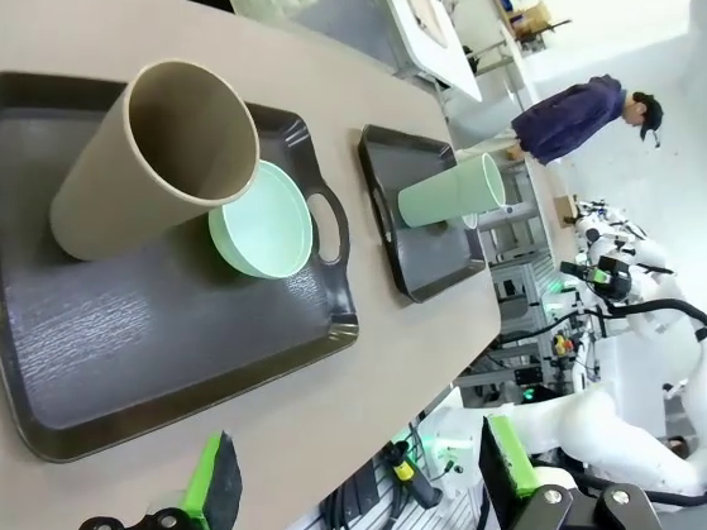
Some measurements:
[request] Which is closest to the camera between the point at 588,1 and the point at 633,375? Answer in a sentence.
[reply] Weighing the point at 588,1 against the point at 633,375 for camera distance, the nearer is the point at 633,375.
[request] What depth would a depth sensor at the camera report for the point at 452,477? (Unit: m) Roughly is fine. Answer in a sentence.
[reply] The distance from the camera to the point at 452,477 comes out to 0.9 m.
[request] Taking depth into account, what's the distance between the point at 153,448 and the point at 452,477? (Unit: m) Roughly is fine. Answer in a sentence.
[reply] distance from the point at 153,448 to the point at 452,477 is roughly 0.8 m
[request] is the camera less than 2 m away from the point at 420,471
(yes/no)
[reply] yes
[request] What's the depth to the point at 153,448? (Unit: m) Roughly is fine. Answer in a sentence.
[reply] Relative to the camera, the point at 153,448 sits at a depth of 0.3 m.
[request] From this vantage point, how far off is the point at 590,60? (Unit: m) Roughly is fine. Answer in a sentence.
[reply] Measured from the camera, the point at 590,60 is 3.4 m away.
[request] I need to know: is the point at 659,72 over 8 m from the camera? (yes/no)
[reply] no
